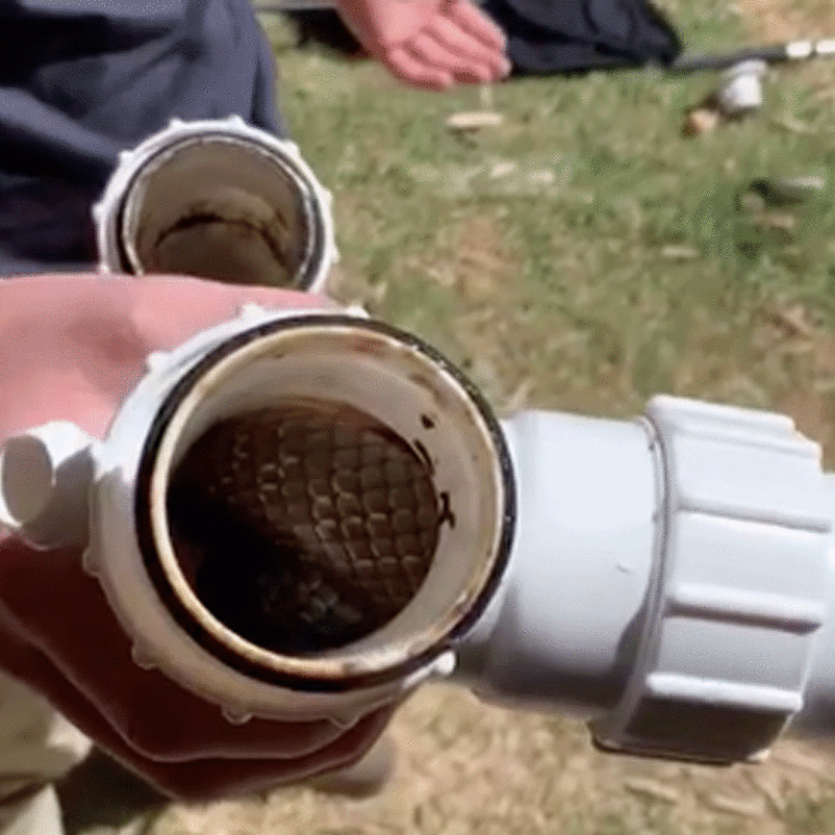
Determine whether the white pvc pipe fitting at x=237, y=391 or the white pipe fitting in background at x=218, y=209 is closer to the camera.
Answer:
The white pvc pipe fitting.
If I'm looking through this camera, how far away is the surface at x=414, y=629? A rough figure will do. Spell it out.
Answer:
Sixty-one centimetres.
How far into the scene is the black rubber gasket at x=187, y=616, counting from the camera? A rough figure will do. Spell it out.
Answer:
Fifty-nine centimetres.
How far away from the viewer does the surface at x=448, y=496 sit? A rough figure will do. Spell it out.
Answer:
Sixty-two centimetres.
Distance of the surface at x=141, y=737 from the lens? A rough figure will do. Spell it out.
Answer:
Sixty-five centimetres.
